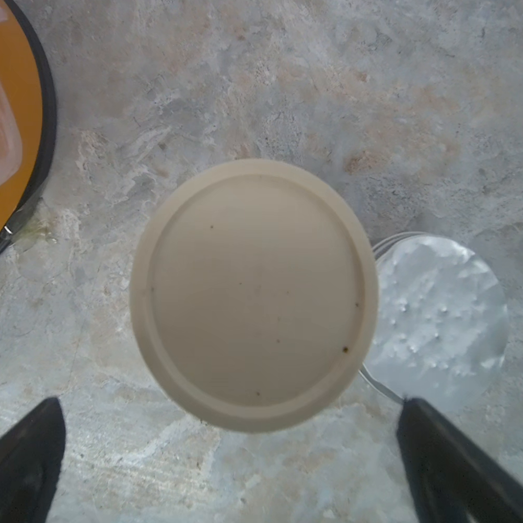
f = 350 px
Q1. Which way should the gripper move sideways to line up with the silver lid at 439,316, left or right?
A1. right

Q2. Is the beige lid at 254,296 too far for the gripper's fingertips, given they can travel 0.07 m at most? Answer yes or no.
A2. no

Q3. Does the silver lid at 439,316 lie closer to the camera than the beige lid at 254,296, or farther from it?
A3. farther

